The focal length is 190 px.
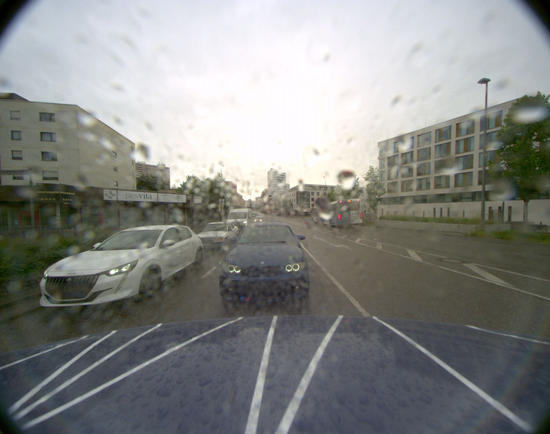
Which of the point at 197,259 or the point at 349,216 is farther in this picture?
the point at 349,216

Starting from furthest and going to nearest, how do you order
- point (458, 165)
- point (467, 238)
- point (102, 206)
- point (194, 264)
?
point (458, 165) > point (102, 206) > point (467, 238) > point (194, 264)

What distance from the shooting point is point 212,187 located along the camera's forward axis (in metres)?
43.9

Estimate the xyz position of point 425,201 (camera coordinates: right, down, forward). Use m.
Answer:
(33.43, -3.97, 43.16)

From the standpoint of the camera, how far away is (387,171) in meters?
49.3

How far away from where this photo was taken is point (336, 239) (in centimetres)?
1287

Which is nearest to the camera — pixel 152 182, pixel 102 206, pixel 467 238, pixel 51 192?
pixel 51 192

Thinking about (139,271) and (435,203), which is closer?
(139,271)

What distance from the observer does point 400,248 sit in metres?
9.30

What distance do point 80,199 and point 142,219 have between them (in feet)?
14.8

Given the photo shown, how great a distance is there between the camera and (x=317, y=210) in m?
31.8

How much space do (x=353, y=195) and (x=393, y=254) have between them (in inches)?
956

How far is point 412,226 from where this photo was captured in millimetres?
17482

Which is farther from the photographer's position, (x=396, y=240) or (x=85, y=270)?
(x=396, y=240)

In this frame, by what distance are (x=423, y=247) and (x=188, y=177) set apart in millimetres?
46623

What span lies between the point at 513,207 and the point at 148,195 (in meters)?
54.4

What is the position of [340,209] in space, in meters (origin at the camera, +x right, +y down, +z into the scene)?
(6.61, -1.02, 19.76)

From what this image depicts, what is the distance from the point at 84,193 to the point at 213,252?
12310mm

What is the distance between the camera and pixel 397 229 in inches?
717

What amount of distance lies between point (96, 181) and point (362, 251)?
1592 inches

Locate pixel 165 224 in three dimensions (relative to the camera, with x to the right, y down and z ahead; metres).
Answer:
(-11.30, 0.50, 19.70)

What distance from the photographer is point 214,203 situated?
136 ft

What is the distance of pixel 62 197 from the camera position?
10.7 metres
